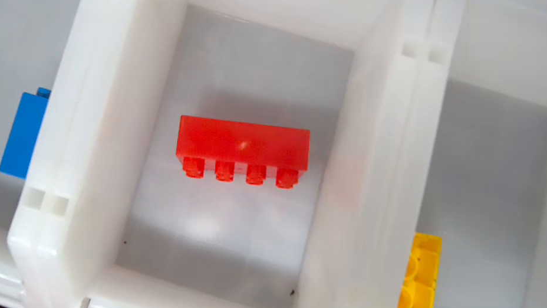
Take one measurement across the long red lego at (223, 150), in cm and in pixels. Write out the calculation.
Real span ≈ 6.3 cm
Opposite edges: (177, 145), (308, 160)
Span in pixels = √((308 − 177)² + (160 − 145)²) = 132 px
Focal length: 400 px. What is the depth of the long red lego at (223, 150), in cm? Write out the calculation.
Depth = focal length × real span / span in pixels = 400 × 6.3 / 132 = 19.1 cm
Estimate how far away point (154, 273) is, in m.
0.22
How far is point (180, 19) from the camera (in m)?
0.22
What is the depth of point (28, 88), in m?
0.23
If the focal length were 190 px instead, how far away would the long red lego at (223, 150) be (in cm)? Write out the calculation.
Depth = focal length × real span / span in pixels = 190 × 6.3 / 132 = 9.1 cm
